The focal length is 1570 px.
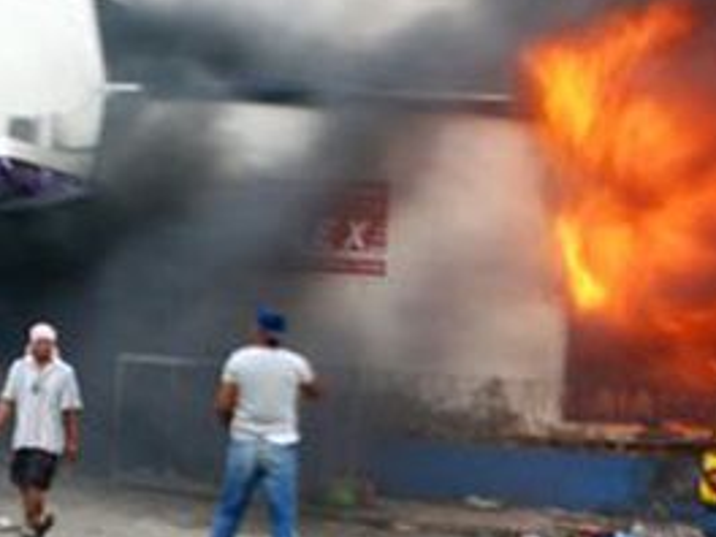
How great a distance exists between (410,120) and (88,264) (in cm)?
331

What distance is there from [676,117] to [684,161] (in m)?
0.35

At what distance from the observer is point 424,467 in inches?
517

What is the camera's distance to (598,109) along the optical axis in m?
12.6

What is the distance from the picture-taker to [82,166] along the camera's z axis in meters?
14.2

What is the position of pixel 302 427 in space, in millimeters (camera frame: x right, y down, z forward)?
(-461, 1309, 12890)

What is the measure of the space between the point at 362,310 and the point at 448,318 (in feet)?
2.51

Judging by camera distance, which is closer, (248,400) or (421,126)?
(248,400)

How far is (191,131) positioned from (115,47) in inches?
76.6

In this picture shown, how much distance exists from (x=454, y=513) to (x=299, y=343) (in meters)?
1.96

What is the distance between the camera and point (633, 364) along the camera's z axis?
1381 cm

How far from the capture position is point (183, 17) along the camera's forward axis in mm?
14264

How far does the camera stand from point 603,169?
12.6m

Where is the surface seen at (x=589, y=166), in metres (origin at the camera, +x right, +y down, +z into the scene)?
(1.83, -0.80, 12.71)

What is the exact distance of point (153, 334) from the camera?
45.3 feet

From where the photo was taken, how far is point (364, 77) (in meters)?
12.9

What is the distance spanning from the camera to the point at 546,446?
43.1 ft

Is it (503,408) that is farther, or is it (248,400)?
(503,408)

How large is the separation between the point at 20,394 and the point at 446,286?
4644 millimetres

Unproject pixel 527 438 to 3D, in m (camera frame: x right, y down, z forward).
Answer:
(1.41, 1.42, 13.20)

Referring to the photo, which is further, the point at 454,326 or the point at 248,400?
the point at 454,326
